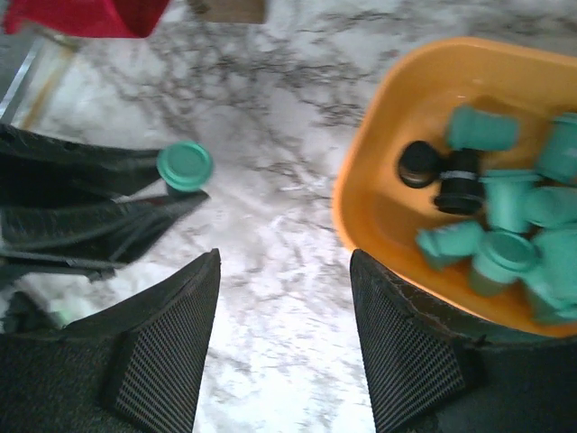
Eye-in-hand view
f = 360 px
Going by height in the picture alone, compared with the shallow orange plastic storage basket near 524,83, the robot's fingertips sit lower.
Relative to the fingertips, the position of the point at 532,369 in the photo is lower.
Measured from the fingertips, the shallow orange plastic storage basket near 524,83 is 21.4cm away.
